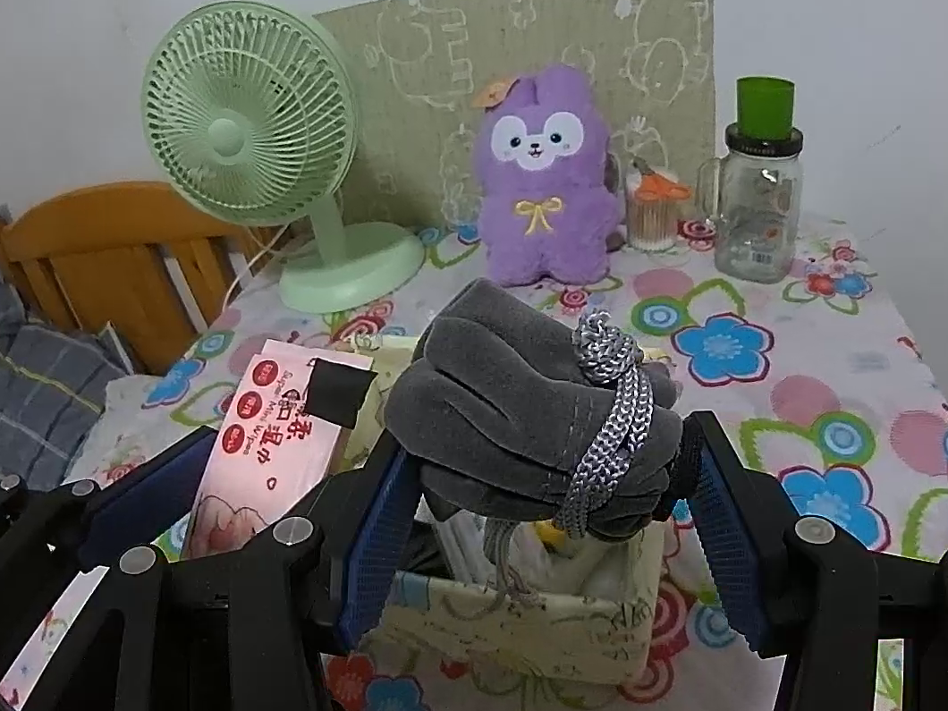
Prompt: Could the robot's hand more easily wrap fully around the purple plush toy at pixel (549,216) than around the green lid at pixel (763,99)?
Options: no | yes
Response: no

Prompt: If the wrist camera were aimed at the green desk fan at pixel (246,99), which way should it pan to aim at the green lid at pixel (763,99), right or left?
Options: right | left
Response: right

Prompt: Which would need a bigger patch of clear table to be put down, the purple plush toy at pixel (549,216) or the green lid at pixel (763,99)?
Options: the purple plush toy | the green lid
Response: the purple plush toy

Prompt: If the two objects switched spots, which would shift right in the camera's view, the green desk fan at pixel (246,99) or the purple plush toy at pixel (549,216)?
Options: the green desk fan | the purple plush toy
Response: the green desk fan

Prompt: Which image direction, right or left, takes a centred tool away from the green lid at pixel (763,99)?
Options: right | left
Response: left

